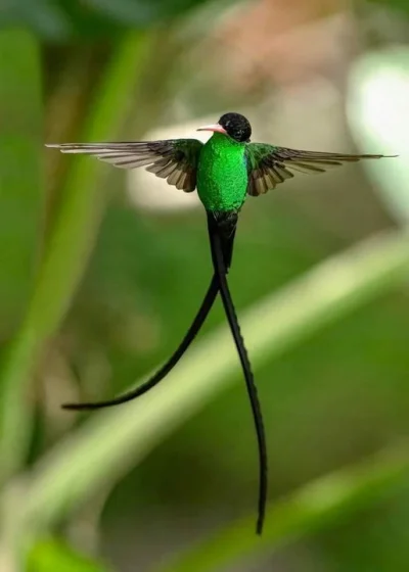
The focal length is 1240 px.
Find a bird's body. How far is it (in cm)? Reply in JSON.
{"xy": [221, 205], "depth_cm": 63.2}
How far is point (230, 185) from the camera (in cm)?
63.6
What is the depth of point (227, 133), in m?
0.618
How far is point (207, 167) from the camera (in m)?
0.640
